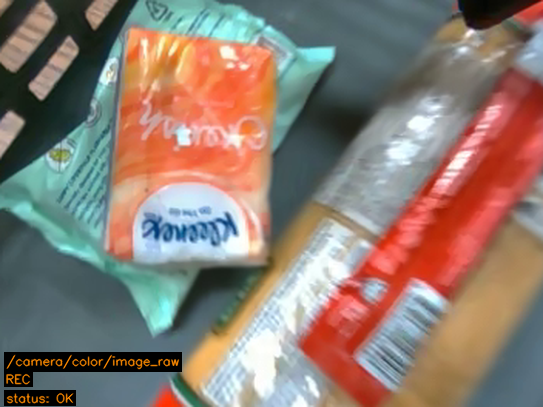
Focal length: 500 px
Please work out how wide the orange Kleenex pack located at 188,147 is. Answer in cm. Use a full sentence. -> The span of the orange Kleenex pack located at 188,147 from edge to edge is 5.1 centimetres.
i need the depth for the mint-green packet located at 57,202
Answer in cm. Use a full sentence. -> Measured from the camera, the mint-green packet located at 57,202 is 18.3 centimetres away.
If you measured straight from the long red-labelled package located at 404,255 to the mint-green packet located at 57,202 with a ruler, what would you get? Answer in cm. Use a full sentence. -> The Euclidean distance from the long red-labelled package located at 404,255 to the mint-green packet located at 57,202 measures 12.0 centimetres.
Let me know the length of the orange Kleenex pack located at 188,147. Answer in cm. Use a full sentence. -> A ruler laid along the orange Kleenex pack located at 188,147 would read about 7.4 centimetres.
